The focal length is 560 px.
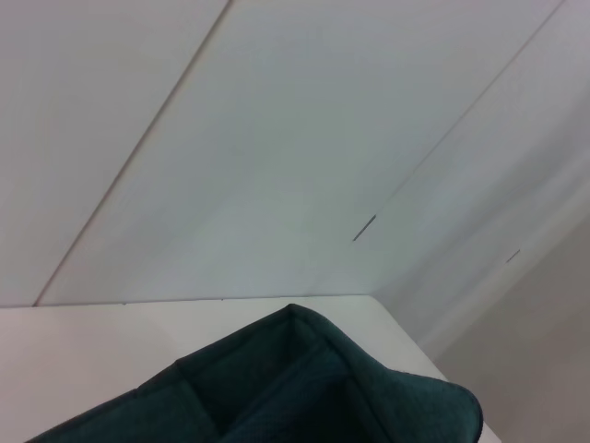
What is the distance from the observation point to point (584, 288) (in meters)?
1.54

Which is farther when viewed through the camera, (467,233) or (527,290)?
(527,290)

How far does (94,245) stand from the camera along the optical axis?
1.434 feet

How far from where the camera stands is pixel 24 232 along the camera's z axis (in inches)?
15.19

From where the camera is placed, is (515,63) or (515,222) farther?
(515,222)

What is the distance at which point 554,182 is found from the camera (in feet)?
3.49

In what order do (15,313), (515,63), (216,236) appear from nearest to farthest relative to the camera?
(15,313) < (216,236) < (515,63)

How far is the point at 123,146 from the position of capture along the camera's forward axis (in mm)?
380

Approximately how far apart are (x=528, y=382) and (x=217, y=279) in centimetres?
132.5

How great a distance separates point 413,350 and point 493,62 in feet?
1.53

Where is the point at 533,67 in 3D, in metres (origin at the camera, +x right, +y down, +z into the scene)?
(0.279, -0.179, 0.650)

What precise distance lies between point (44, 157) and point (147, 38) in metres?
0.10

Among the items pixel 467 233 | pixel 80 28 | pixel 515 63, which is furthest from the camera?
pixel 467 233

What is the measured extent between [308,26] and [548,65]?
40.2 centimetres

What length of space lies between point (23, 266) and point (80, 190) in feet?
0.25

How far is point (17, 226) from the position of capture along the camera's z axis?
37.9 cm

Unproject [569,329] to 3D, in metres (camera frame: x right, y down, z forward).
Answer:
(0.768, 0.288, 1.558)

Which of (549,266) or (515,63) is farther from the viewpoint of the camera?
(549,266)

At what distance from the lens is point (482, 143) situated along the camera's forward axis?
72.6 centimetres

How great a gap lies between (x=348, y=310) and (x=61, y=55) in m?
0.61

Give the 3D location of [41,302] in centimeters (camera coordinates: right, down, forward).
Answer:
(-19.8, 6.2, 45.2)

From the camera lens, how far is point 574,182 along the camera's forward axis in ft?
3.78

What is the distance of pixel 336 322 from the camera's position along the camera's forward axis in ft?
2.54
